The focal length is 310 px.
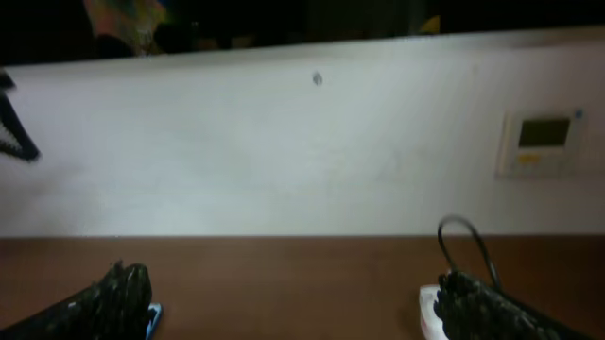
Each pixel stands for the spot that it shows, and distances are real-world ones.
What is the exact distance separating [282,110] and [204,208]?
280 mm

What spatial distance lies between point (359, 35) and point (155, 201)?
0.55 meters

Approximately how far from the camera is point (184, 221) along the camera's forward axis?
0.69 m

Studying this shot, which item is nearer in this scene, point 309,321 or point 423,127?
point 309,321

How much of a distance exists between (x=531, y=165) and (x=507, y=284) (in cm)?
22.0

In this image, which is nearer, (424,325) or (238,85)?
(424,325)

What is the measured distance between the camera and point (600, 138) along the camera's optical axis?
526 millimetres

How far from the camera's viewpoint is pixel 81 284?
565 millimetres

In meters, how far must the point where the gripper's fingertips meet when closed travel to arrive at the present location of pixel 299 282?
0.47

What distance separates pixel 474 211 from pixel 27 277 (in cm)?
89.2

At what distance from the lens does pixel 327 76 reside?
55.1 centimetres

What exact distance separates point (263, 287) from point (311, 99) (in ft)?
1.14

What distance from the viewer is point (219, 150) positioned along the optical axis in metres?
0.62

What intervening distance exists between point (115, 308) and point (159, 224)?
2.260 ft

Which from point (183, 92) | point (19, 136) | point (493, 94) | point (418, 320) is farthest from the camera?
point (183, 92)

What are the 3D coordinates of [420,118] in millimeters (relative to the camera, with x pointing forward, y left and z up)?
(556, -219, 92)

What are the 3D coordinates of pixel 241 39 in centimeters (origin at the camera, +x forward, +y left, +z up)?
(56.2, 10.7, 23.8)

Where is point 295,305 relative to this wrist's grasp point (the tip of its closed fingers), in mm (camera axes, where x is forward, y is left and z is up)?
(390, 7, -182)

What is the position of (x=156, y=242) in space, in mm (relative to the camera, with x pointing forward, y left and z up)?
(687, 322, -165)

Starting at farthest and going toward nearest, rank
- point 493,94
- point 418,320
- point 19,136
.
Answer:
point 493,94 > point 418,320 > point 19,136

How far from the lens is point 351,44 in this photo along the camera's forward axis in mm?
527

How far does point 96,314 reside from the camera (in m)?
0.07

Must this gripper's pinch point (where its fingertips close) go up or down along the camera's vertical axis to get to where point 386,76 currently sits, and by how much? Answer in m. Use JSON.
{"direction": "up", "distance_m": 0.198}

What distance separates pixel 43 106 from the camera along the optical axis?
0.63 m

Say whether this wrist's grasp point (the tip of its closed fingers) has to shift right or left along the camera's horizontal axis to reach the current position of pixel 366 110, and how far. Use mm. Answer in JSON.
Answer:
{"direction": "right", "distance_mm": 122}

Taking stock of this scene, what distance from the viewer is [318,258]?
59.7 centimetres

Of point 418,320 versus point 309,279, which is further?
point 309,279
